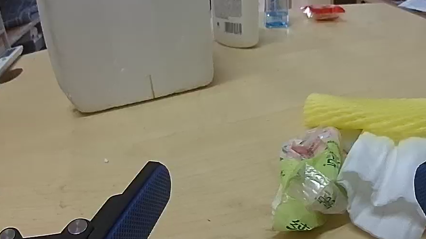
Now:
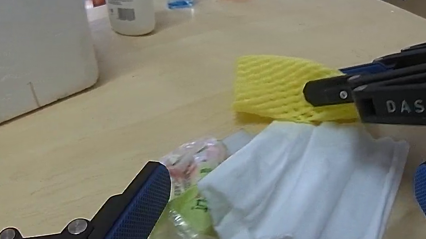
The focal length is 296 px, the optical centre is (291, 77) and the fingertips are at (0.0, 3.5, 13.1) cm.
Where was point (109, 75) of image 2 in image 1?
[221, 79]
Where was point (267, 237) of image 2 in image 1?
[383, 203]
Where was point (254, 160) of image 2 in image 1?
[365, 148]
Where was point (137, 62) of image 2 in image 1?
[244, 70]
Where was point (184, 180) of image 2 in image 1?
[308, 154]
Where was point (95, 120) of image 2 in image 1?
[213, 113]
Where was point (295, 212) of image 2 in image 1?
[401, 187]
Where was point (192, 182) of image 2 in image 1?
[317, 157]
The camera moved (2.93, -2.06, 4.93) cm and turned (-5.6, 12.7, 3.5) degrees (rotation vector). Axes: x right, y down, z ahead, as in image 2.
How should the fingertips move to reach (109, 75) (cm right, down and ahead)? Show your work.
Match in image 1: (221, 79)
Lens distortion: too large to triangulate
Depth ≈ 25.4 cm
Right of the camera ≈ -18.1 cm
Down from the camera ≈ -0.2 cm
Offset = (right, down, depth) - fingertips = (-18.1, -0.2, 25.4) - (0.0, 3.5, 13.1) = (-18.1, -3.7, 12.3) cm
Between the fingers? no
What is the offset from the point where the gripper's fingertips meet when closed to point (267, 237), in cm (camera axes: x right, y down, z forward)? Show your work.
Match in image 1: (383, 203)
Lens distortion: too large to triangulate
Depth ≈ 11.8 cm
Right of the camera ≈ -1.1 cm
Down from the camera ≈ 7.2 cm
Offset = (right, down, depth) - fingertips = (-1.1, 7.2, 11.8) - (0.0, 3.5, 13.1) = (-1.1, 3.7, -1.3) cm
Between the fingers? no
